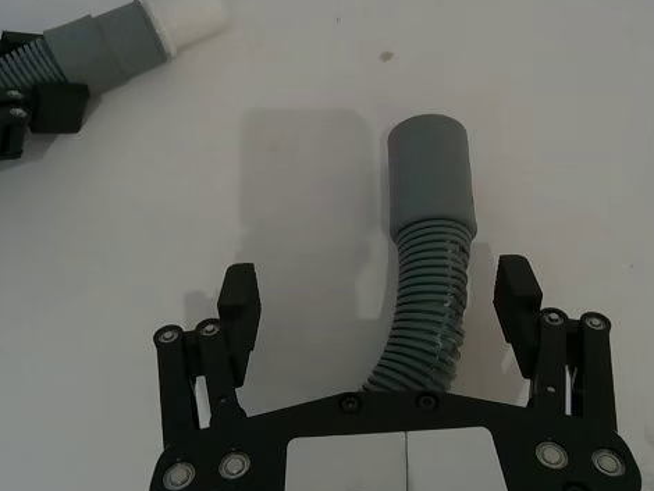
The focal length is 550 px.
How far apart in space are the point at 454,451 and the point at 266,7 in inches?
7.29

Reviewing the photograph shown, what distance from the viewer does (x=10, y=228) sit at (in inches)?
7.66

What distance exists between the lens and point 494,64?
206 millimetres

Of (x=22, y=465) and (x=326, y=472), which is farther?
(x=22, y=465)

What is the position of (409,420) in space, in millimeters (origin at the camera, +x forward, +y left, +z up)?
(113, -17, -36)

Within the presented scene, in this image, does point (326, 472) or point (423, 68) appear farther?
point (423, 68)

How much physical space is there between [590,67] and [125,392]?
203 millimetres

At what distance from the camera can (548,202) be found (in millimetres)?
189

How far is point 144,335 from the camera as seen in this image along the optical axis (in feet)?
0.596

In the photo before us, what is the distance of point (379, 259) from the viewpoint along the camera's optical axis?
0.614 feet

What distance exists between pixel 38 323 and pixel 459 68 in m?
0.175

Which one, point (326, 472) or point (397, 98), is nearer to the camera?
point (326, 472)

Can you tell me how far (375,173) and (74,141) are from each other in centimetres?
11.1

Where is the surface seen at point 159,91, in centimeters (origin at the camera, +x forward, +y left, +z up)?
(20.9, 6.4, 5.9)

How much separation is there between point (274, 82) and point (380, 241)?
0.075 metres

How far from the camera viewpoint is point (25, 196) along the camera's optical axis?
7.80 inches

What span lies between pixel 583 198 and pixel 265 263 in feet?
0.375

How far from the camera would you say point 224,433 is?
0.371 ft

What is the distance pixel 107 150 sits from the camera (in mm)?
202

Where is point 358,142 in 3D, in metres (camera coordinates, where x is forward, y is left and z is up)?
(0.199, -0.012, 0.038)

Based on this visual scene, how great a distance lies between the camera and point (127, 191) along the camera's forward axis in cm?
19.7
